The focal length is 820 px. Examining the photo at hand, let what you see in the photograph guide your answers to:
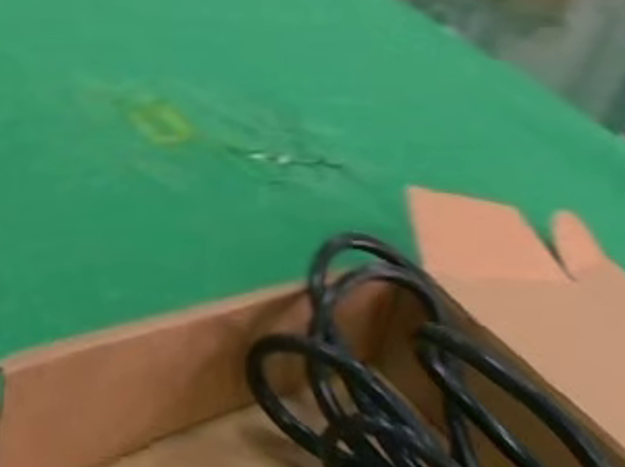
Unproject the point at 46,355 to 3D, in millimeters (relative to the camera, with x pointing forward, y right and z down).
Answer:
(238, -76, 35)

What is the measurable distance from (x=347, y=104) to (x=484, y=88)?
181 millimetres

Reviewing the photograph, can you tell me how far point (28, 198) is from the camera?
39.3cm

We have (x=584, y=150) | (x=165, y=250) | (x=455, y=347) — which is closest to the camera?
(x=455, y=347)

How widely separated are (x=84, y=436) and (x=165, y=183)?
19.8cm

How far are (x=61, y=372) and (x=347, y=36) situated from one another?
0.548 metres

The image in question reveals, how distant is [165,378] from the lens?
0.277 meters

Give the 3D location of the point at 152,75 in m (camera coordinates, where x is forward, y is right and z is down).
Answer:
(0.545, -0.108, -0.107)

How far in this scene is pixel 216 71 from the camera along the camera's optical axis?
1.908 feet

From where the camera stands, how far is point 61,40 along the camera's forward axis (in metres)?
0.549

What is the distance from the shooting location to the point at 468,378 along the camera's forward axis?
0.329m

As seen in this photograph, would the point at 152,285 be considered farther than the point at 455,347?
Yes

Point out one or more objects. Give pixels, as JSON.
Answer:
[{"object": "cords", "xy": [443, 461]}]

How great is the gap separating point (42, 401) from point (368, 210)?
0.887 feet

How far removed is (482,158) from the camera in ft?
1.951

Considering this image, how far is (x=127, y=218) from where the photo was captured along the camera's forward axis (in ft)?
1.321

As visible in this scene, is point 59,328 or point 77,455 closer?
point 77,455

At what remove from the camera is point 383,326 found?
356 millimetres
